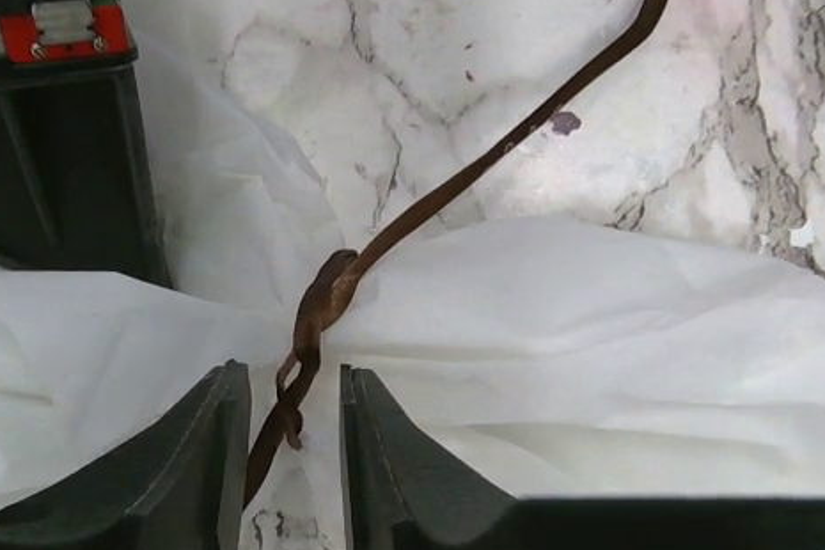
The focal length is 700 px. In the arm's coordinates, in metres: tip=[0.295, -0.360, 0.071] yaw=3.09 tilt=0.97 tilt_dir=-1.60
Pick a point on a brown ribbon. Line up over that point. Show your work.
Brown ribbon: at (325, 302)
Going straight down, the gripper lands at: (305, 382)
Error right in the picture ≈ 0.006 m
Error up in the picture ≈ 0.020 m
Picture right, in the arm's axes = (cos(yaw), sin(yaw)) = (cos(3.09), sin(3.09)) = (-0.999, 0.052)
Picture up, in the arm's axes = (-sin(yaw), cos(yaw)) = (-0.052, -0.999)
Move = error right × picture right + error up × picture up = 0.006 × (-0.999, 0.052) + 0.020 × (-0.052, -0.999) = (-0.007, -0.020) m
Goal = tip + move = (0.295, -0.360) + (-0.007, -0.020) = (0.288, -0.380) m
Length of the move = √((-0.007)² + (-0.020)²) = 0.021 m
Lined up before moving (within 0.02 m)? 0.021 ≥ 0.02, so no
